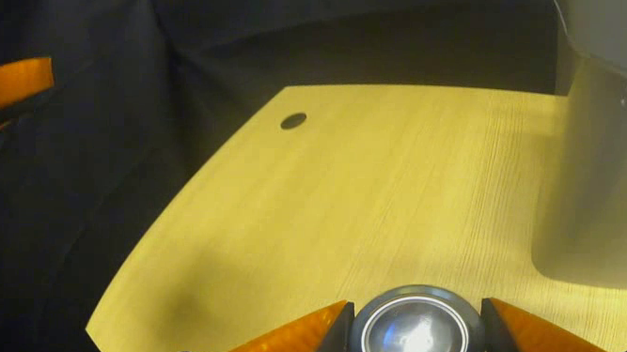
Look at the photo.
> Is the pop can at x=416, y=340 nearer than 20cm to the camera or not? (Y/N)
Y
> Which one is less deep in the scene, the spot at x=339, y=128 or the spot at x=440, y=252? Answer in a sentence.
The spot at x=440, y=252 is closest.
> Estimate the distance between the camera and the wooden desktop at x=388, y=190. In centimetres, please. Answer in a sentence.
It's about 33.5cm away.
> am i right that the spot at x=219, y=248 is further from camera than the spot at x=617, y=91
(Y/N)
Y
